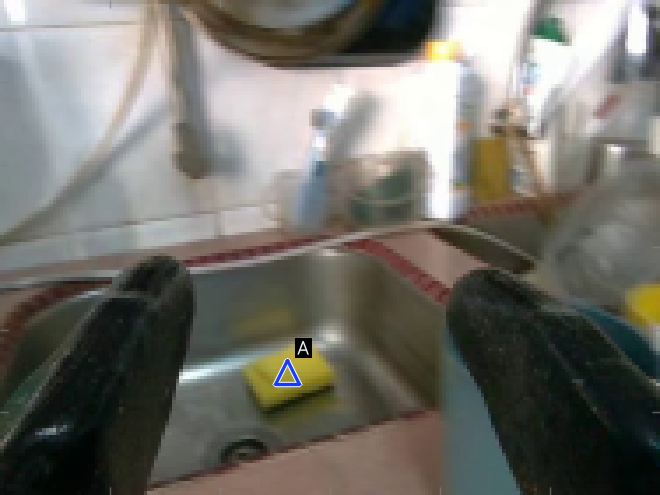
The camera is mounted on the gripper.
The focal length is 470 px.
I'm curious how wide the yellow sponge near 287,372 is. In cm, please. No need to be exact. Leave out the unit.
7
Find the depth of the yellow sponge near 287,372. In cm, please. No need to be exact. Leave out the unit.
56
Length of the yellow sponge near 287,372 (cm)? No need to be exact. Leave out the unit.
10
